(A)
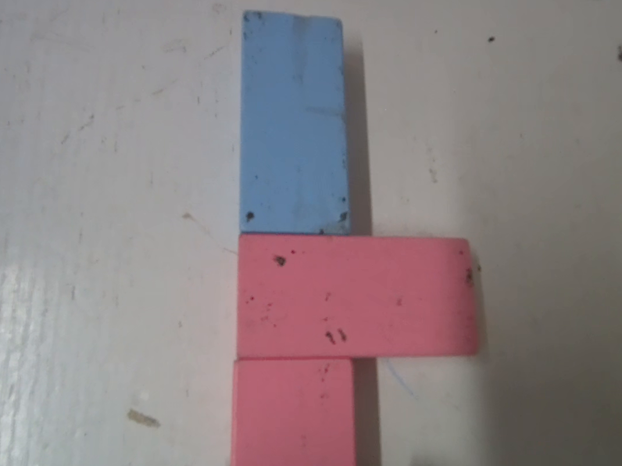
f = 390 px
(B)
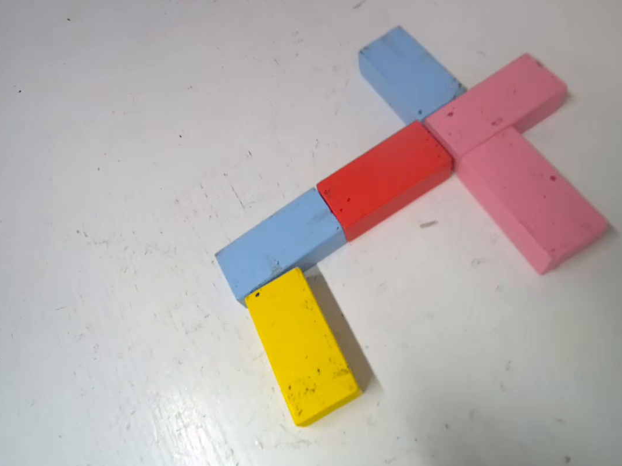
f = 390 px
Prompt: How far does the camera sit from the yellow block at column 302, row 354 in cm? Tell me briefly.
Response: 16.9 cm from the camera.

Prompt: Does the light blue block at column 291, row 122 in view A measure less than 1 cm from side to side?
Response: no

